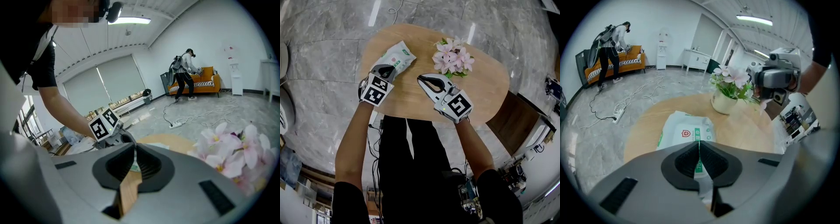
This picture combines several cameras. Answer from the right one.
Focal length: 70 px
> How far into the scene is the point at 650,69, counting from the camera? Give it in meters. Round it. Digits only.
1.6
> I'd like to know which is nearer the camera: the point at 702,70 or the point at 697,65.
point at 697,65
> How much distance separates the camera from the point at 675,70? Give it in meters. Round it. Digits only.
2.0
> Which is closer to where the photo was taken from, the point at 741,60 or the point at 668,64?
point at 668,64
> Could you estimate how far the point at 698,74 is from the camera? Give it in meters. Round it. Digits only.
2.4
